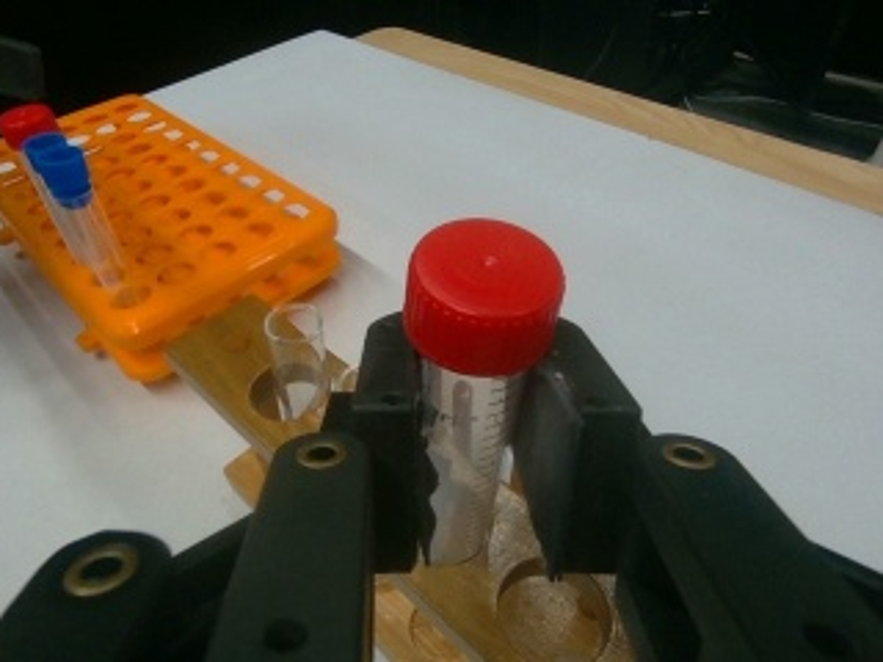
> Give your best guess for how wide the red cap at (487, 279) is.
1.8 centimeters
